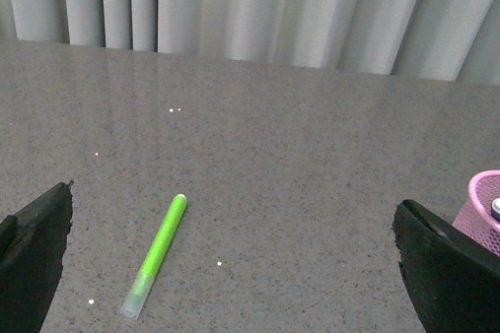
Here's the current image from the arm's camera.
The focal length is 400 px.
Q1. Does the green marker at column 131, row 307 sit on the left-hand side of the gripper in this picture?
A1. yes

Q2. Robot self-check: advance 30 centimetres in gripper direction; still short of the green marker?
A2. no

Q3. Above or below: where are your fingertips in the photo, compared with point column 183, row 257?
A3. above

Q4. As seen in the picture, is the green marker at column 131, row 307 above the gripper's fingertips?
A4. no

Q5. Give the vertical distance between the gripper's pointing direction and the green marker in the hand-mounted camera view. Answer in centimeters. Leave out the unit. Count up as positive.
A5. -22

